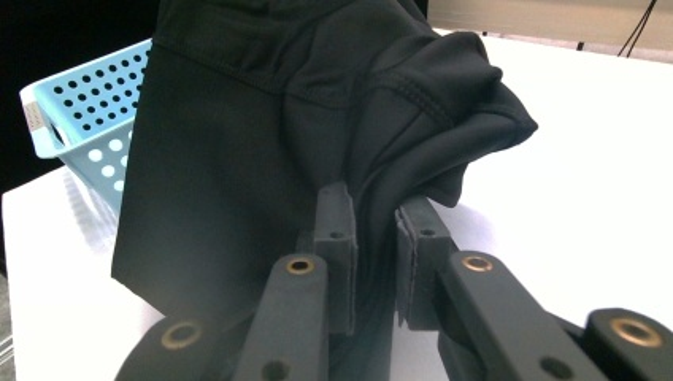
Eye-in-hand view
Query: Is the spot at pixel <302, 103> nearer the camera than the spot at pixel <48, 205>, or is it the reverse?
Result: spot at pixel <302, 103>
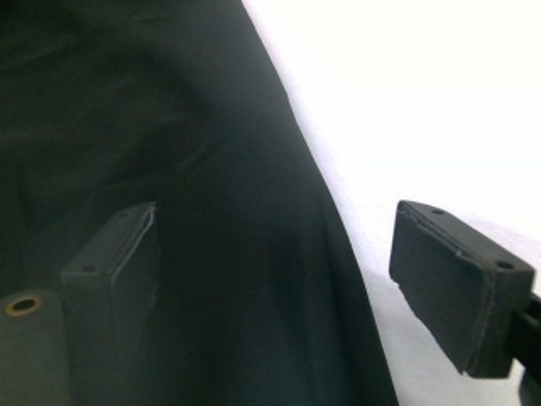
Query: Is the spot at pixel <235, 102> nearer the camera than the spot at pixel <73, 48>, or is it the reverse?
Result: spot at pixel <235, 102>
